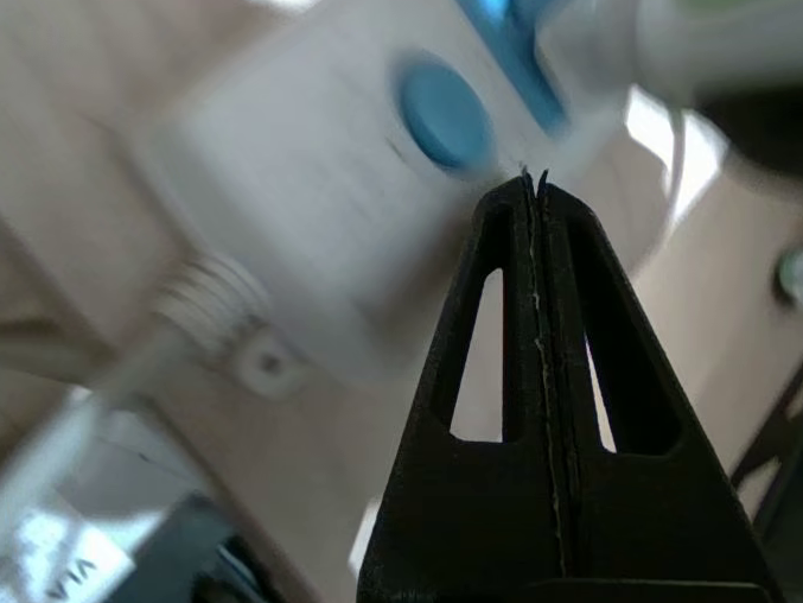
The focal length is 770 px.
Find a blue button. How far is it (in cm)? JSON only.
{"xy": [441, 109], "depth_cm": 12.8}
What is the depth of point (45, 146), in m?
0.120
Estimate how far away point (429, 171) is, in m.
0.130
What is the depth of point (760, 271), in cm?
143.1
